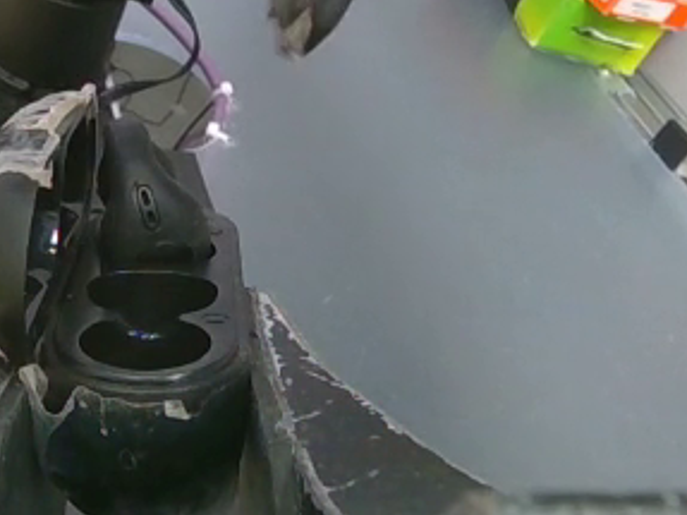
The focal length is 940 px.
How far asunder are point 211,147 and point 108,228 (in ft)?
1.174

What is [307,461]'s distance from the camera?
0.083 meters

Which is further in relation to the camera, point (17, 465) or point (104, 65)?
point (104, 65)

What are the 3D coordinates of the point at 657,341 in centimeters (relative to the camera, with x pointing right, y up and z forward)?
(16.8, -4.4, 54.3)

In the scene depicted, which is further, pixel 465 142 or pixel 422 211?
pixel 465 142

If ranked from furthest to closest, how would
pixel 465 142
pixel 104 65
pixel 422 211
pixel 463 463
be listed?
pixel 465 142
pixel 422 211
pixel 104 65
pixel 463 463

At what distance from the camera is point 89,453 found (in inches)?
3.87

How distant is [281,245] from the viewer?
1.487 feet

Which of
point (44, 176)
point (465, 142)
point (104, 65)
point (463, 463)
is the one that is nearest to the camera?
point (44, 176)

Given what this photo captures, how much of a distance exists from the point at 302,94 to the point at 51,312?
460 millimetres

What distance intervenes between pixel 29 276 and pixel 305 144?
0.427 meters

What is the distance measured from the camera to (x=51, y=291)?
11.0 centimetres

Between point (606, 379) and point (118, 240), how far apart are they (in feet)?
1.342

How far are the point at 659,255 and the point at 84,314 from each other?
55.1cm

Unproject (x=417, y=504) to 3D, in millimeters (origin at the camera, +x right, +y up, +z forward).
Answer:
(5, -18, 72)

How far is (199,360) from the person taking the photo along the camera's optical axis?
0.106 m

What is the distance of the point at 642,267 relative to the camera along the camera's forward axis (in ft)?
1.953

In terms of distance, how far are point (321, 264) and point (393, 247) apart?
52 millimetres

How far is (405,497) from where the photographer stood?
75 mm

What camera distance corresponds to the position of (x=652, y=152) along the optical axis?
0.721 meters

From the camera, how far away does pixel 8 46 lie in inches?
16.66

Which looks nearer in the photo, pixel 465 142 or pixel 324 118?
pixel 324 118

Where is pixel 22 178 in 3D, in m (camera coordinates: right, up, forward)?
(-0.034, 0.008, 0.096)
